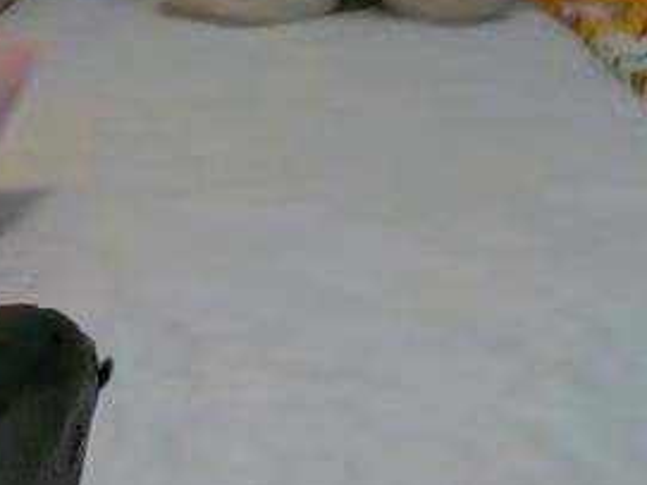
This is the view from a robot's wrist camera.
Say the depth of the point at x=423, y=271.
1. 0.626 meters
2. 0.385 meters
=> 1
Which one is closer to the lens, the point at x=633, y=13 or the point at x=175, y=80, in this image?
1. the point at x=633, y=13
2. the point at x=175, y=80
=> 2
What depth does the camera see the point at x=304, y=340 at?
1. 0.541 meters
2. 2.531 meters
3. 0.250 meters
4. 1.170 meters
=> 1
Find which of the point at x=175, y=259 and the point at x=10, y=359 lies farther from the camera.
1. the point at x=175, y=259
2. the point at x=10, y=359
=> 1
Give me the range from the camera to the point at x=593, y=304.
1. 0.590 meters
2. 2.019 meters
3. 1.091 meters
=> 1
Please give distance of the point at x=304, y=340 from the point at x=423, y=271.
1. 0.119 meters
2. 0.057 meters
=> 1
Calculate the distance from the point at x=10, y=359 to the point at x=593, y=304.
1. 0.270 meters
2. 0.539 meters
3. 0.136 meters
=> 2
